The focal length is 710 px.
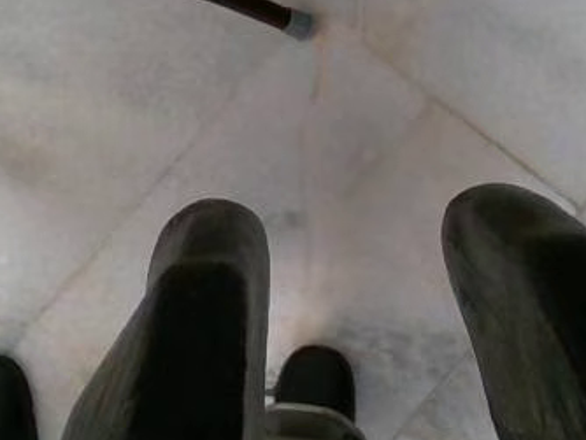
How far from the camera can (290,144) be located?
0.661 m

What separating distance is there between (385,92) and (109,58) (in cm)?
26.5

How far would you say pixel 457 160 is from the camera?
0.653m

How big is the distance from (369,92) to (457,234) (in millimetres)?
577

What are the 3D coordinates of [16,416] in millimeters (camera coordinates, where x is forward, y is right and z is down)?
(631, -245, 174)

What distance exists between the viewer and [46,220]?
66.7 centimetres

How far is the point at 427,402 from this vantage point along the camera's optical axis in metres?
0.636

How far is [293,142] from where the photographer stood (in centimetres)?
66.1

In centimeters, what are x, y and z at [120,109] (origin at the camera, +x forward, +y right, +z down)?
(67.2, -16.5, -10.5)

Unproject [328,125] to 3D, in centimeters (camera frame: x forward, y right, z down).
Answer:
(66.1, 3.4, -8.8)

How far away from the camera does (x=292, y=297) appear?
650 mm

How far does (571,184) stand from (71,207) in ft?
1.518

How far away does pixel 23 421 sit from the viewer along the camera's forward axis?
2.086 ft

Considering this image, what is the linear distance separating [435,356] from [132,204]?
310 mm

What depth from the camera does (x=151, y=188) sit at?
664 mm

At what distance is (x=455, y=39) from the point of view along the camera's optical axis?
26.11 inches

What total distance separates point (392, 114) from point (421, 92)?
1.39 inches

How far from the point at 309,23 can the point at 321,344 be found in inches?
11.79
